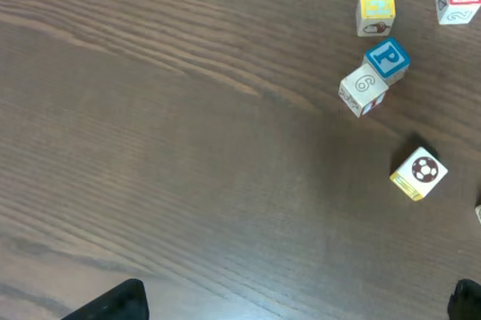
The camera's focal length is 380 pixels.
### To grasp the blue-lettered cube at [388, 58], what opening width is needed? Use cm. Round it.
about 3 cm

### Please report the distance between the lens and the yellow-topped cube at [375, 9]. Use cm. Round it.
about 33 cm

